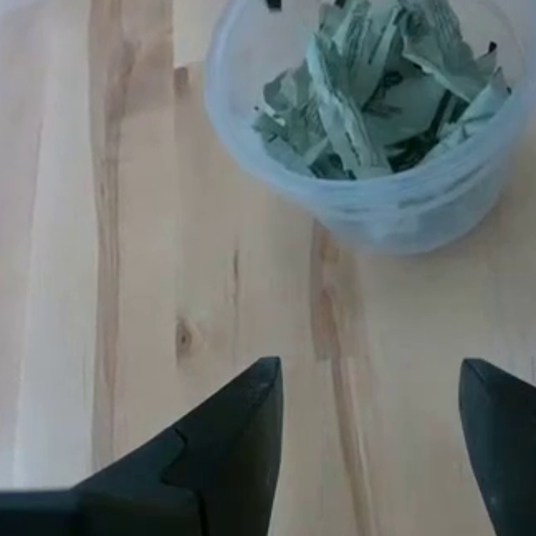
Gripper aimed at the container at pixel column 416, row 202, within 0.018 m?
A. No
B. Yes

A. No

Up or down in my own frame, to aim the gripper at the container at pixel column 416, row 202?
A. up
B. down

A. up

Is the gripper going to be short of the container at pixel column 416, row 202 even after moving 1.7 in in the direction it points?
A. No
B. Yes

B. Yes

